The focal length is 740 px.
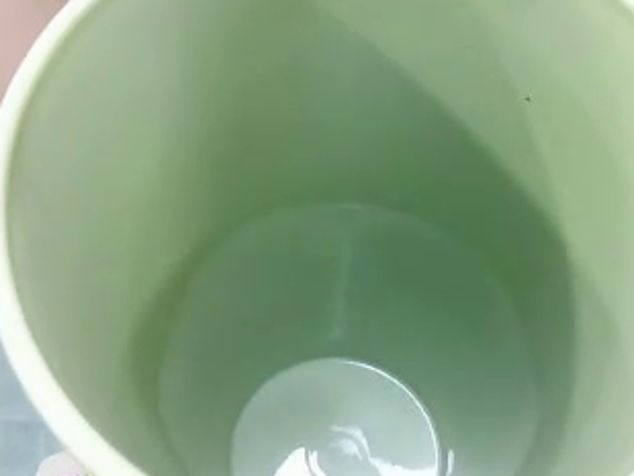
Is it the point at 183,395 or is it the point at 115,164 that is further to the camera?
the point at 183,395

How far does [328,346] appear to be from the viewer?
0.599 ft

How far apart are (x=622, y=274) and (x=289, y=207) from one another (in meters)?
0.067

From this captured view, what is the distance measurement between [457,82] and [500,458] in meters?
0.083

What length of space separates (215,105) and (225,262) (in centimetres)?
3.8

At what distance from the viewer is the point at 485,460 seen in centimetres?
15.9

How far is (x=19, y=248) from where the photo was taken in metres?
0.081

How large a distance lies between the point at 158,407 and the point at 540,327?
0.075m

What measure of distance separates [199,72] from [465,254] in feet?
0.219

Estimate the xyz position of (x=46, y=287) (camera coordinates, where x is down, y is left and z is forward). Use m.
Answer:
(0.006, 0.033, 0.087)

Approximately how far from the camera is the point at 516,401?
5.98 inches

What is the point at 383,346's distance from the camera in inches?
7.02

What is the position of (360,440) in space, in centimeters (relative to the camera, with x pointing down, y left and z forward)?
(4.9, -1.0, 17.7)

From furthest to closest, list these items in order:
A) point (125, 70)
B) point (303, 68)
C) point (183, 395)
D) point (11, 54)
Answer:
1. point (11, 54)
2. point (183, 395)
3. point (303, 68)
4. point (125, 70)

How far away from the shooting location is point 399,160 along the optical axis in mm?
140

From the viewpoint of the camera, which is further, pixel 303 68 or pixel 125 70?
pixel 303 68

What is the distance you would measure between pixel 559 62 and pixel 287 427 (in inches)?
4.39

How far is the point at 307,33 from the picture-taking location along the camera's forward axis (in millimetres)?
118

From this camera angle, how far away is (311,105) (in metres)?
0.130

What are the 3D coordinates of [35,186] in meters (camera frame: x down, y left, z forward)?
(-0.006, 0.035, 0.088)

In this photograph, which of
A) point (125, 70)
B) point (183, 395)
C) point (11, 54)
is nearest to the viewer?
point (125, 70)

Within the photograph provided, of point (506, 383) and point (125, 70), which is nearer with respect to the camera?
point (125, 70)

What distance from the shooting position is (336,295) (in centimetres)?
16.9
